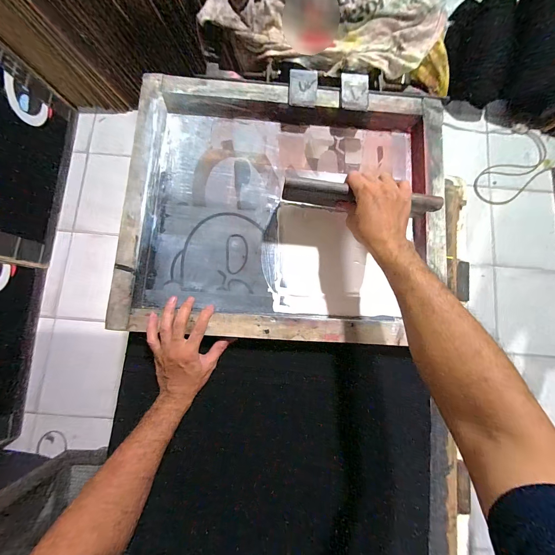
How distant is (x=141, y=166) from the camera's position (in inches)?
19.34

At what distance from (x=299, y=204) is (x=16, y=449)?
152.5cm

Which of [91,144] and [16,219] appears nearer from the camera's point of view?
[16,219]

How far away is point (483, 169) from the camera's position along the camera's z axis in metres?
1.344

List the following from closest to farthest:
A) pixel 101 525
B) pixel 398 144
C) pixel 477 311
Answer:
1. pixel 101 525
2. pixel 398 144
3. pixel 477 311

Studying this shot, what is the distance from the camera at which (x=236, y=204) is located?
20.86 inches

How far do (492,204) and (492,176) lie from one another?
13.6 cm

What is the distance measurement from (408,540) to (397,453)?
0.124 metres

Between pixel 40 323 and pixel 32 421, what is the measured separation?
414mm

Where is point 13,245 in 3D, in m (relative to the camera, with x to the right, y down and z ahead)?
(-1.093, -0.132, 1.130)

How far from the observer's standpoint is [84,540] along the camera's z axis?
0.267 m

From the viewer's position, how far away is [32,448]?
1136mm

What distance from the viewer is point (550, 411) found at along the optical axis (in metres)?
1.232

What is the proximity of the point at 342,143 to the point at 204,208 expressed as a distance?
30.9 centimetres

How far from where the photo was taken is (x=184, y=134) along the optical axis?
0.548m

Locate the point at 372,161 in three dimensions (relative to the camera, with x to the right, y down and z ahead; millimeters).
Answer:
(192, -236, 553)

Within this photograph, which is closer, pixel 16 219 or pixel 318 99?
pixel 318 99

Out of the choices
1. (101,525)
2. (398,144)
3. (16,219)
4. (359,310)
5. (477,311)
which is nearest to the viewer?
(101,525)

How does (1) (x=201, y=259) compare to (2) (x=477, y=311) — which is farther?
(2) (x=477, y=311)

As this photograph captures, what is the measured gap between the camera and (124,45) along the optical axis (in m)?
1.100

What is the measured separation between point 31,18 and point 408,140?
1.428m

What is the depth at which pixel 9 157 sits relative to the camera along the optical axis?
3.740 feet

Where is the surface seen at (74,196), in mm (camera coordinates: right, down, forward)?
(-986, -394, 1326)
